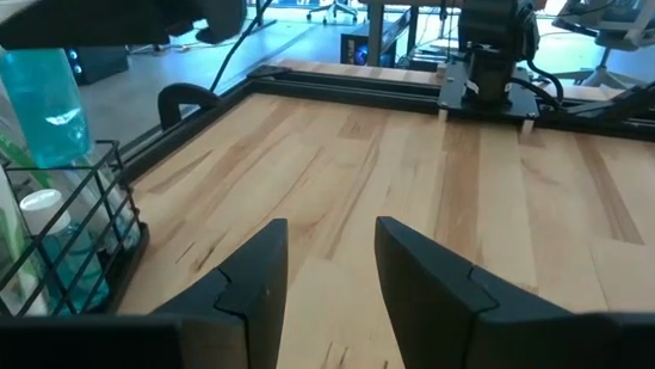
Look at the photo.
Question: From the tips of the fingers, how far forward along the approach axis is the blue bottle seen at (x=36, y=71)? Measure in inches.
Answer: 4.3 inches.

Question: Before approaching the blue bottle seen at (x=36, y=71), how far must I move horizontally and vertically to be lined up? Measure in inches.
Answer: 5.9 inches to the left and 1.1 inches up.

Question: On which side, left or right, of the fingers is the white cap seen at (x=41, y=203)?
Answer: Looks like left.

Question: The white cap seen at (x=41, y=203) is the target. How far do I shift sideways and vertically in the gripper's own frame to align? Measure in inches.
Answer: You'd move 6.5 inches to the left and 1.9 inches down.

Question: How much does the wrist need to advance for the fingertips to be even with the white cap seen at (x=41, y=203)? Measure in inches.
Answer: Around 4.3 inches to go.

